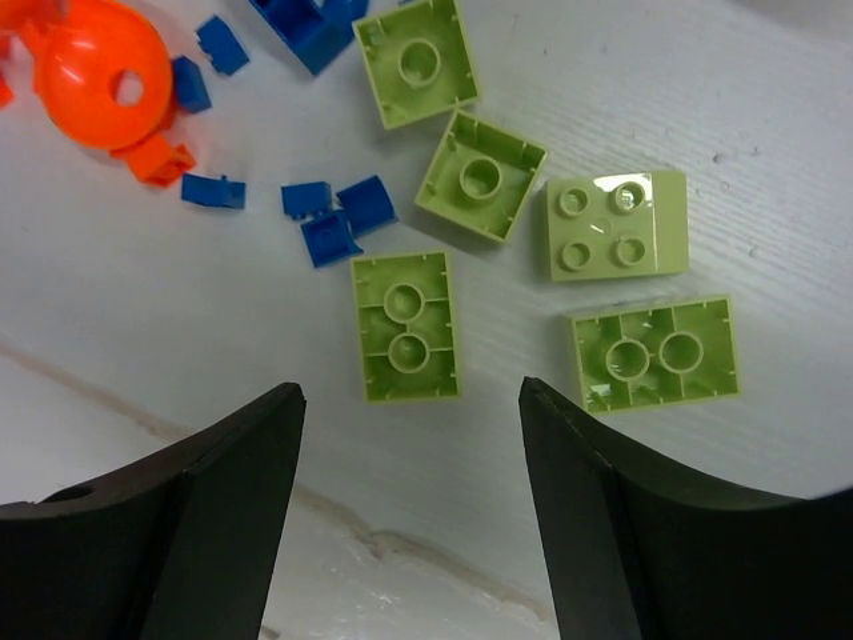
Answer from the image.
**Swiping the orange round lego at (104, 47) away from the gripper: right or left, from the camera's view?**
Left.

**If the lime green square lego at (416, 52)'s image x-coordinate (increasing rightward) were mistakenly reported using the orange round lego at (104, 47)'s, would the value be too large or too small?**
Too small.

